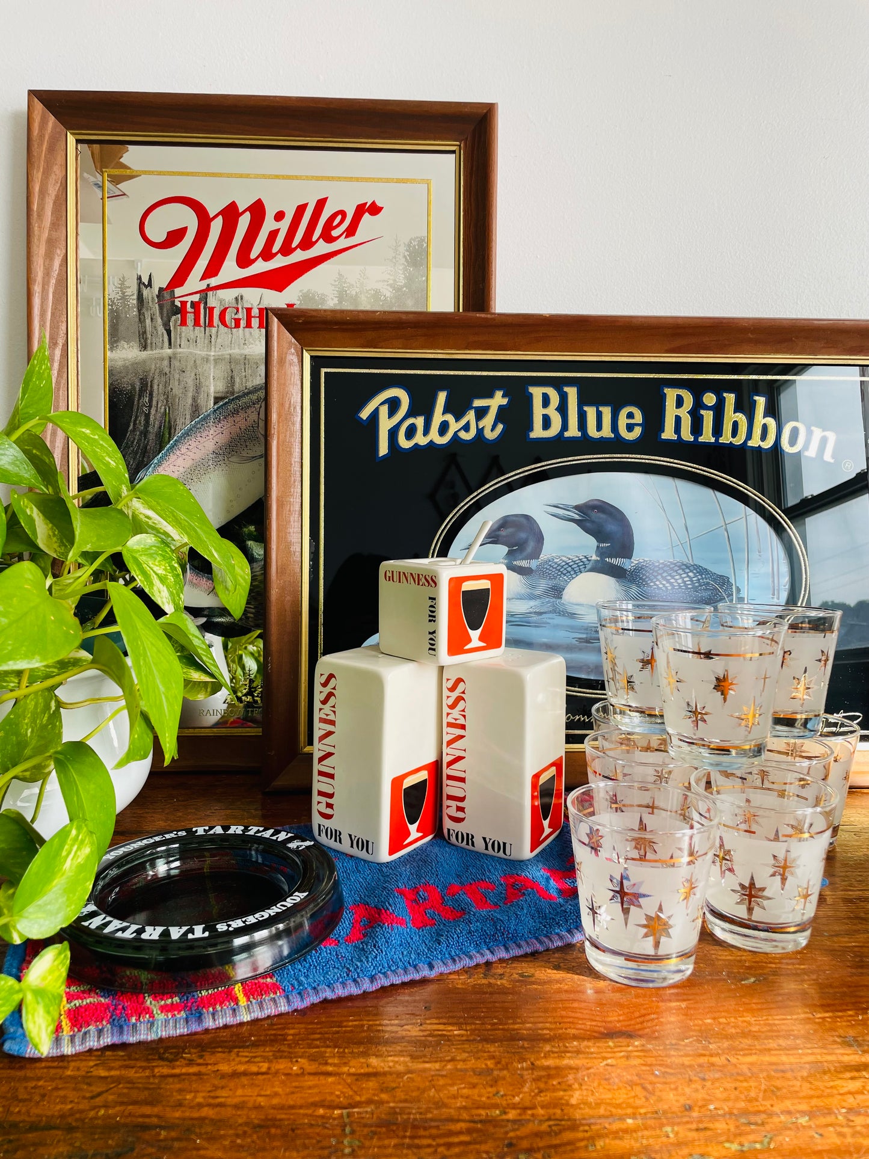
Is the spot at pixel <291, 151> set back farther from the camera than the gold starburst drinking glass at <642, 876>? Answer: Yes
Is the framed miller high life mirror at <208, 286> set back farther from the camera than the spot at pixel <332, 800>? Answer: Yes
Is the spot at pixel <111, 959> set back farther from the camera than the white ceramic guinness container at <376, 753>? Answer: No
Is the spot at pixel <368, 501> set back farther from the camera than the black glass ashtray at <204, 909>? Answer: Yes
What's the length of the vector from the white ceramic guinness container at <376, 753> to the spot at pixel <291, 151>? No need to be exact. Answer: The distance is about 0.42m.
